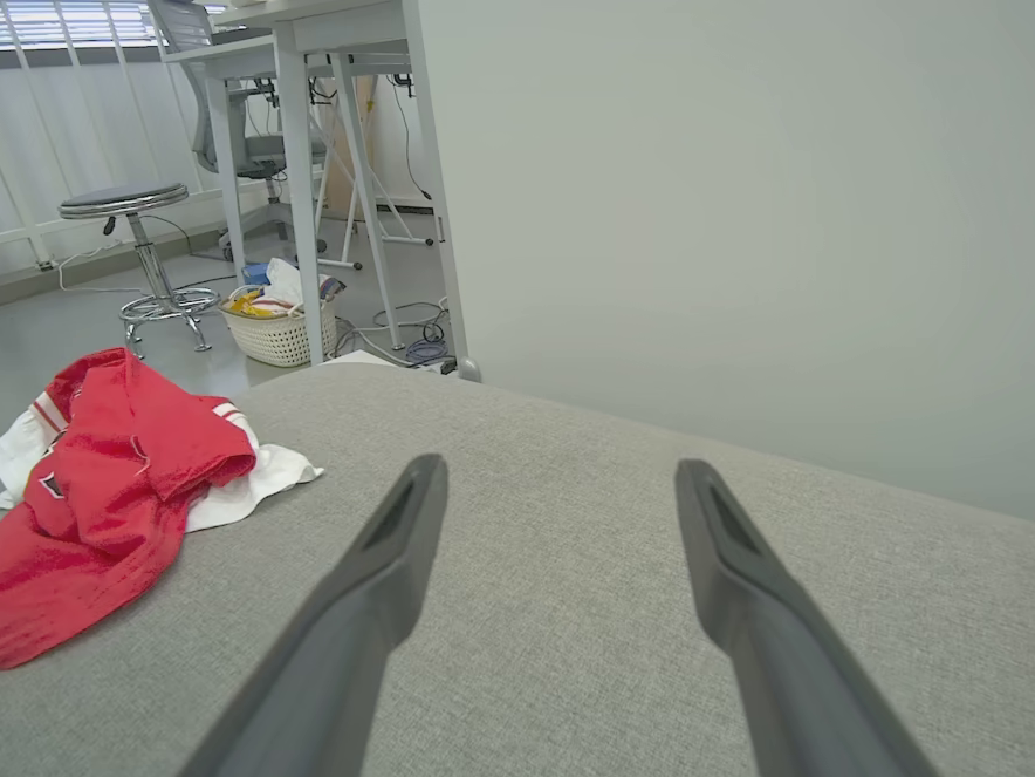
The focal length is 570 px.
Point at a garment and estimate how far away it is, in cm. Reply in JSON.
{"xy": [107, 492], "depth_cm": 34.8}
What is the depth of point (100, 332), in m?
1.919
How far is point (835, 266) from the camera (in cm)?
52.9
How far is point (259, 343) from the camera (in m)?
1.516
